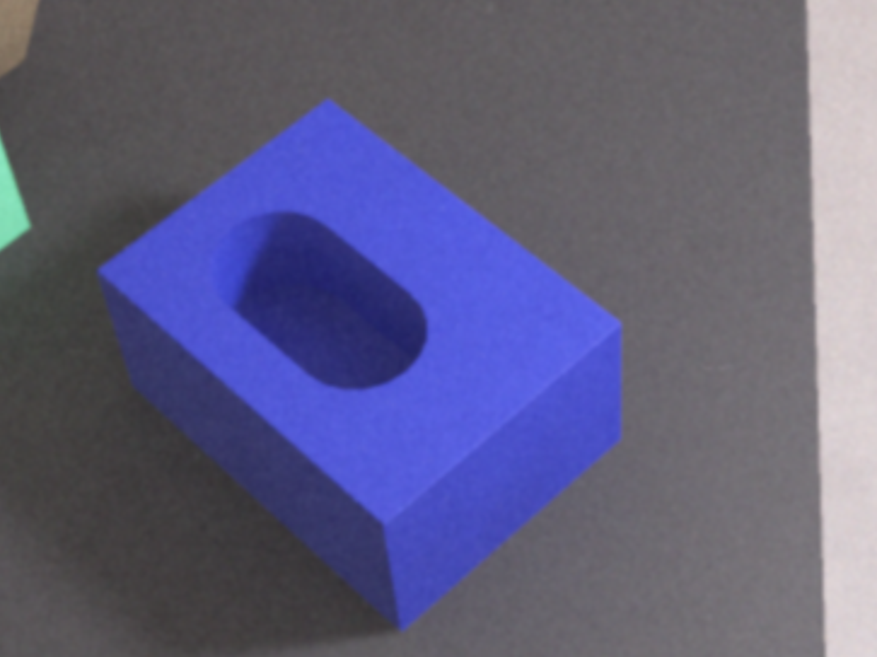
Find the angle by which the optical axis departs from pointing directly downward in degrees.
36

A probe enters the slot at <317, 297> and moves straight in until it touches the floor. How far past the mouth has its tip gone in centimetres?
4.2

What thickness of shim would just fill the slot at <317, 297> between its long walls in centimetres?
4.6

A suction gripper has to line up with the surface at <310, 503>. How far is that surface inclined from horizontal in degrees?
90

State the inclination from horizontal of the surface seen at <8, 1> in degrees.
63

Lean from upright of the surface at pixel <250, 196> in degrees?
90

